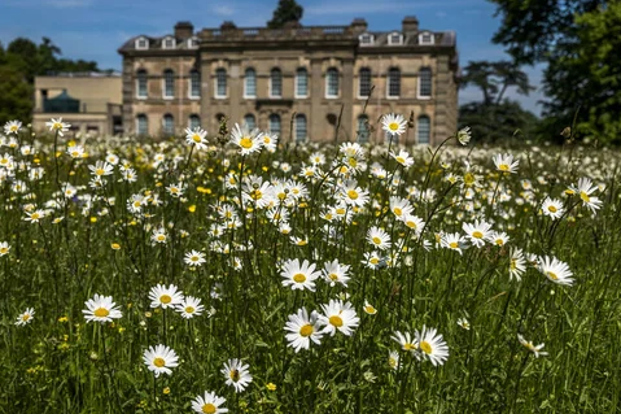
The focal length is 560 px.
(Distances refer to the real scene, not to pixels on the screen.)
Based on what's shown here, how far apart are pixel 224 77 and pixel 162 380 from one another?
44180 millimetres

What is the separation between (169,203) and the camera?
518 cm

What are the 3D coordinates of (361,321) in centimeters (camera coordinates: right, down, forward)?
(22, 49, 243)

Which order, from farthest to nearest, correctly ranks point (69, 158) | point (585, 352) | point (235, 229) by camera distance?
1. point (69, 158)
2. point (235, 229)
3. point (585, 352)

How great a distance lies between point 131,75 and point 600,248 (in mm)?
48321

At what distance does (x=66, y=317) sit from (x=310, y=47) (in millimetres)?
42451

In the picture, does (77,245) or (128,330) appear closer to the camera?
(128,330)

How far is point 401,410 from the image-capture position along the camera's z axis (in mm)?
2019

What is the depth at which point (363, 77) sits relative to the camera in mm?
43497

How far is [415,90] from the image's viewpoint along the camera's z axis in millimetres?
43063

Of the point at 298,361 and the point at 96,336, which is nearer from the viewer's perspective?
the point at 298,361

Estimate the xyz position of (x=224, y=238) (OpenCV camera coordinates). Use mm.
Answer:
(-545, 197, 3554)

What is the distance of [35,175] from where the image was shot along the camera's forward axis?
4161 millimetres

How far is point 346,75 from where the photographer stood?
42836 mm

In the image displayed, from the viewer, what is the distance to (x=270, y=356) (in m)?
2.65

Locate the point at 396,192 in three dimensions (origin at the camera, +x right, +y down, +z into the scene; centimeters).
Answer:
(54, -9, 355)

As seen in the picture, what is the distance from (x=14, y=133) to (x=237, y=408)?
2.64 metres

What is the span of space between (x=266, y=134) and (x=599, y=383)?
202cm

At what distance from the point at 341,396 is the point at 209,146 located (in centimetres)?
153

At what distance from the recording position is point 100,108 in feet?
221

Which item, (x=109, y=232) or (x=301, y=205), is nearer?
(x=301, y=205)

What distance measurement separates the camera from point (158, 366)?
82.5 inches

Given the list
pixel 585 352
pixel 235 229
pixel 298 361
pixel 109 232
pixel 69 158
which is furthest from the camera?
pixel 69 158
